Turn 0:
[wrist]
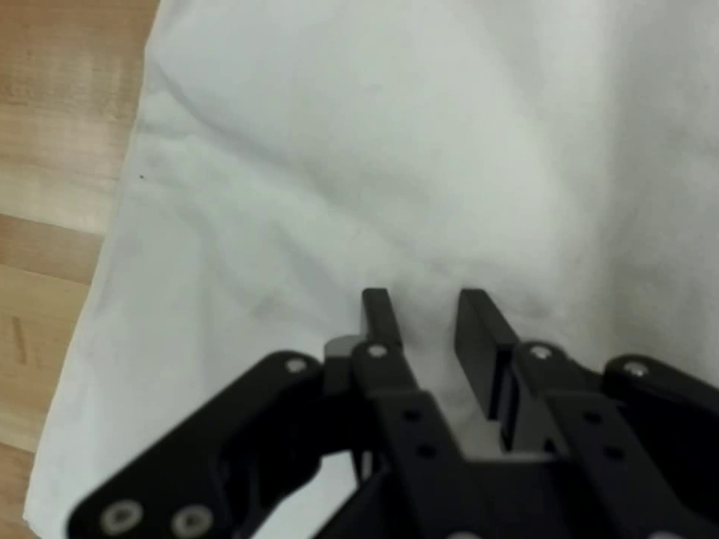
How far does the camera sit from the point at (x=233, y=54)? 19.4 cm
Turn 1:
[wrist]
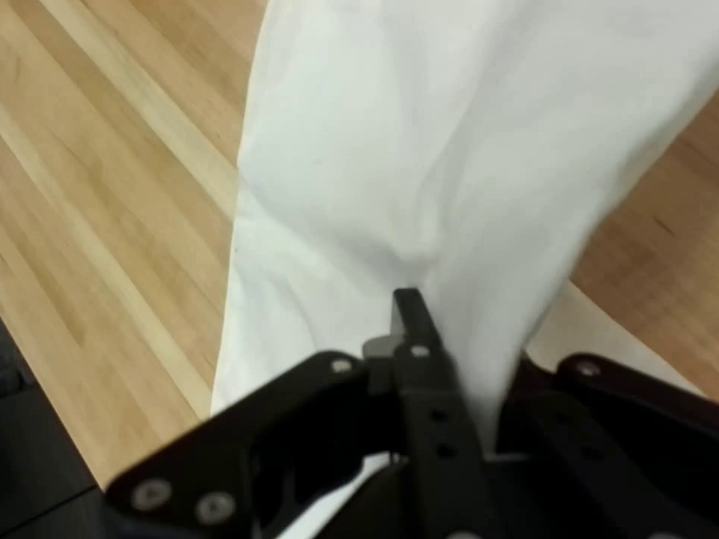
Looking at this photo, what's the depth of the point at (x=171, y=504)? 7.9 cm
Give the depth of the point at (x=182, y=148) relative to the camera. 32.5 cm
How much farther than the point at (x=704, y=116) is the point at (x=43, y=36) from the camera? 21.0 cm
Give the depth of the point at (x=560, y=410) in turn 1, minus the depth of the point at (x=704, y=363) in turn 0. -8.7 cm
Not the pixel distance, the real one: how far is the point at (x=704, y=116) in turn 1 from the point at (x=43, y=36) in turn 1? 41.8 cm
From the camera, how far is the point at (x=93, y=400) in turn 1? 44.2 cm
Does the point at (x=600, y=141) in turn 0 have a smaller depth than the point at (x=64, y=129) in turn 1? yep
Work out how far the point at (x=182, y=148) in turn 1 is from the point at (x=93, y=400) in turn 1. 24.4 cm
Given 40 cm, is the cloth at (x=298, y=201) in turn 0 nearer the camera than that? yep
